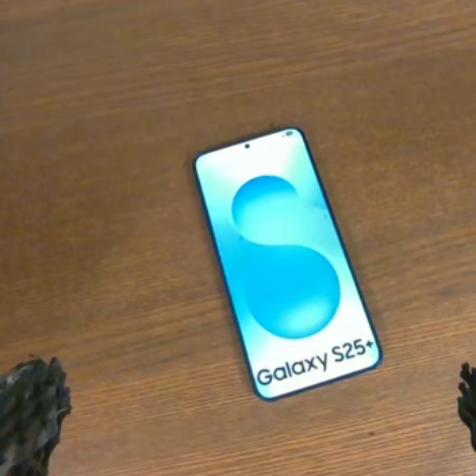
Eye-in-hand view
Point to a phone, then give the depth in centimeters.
column 288, row 260, 26.5 cm
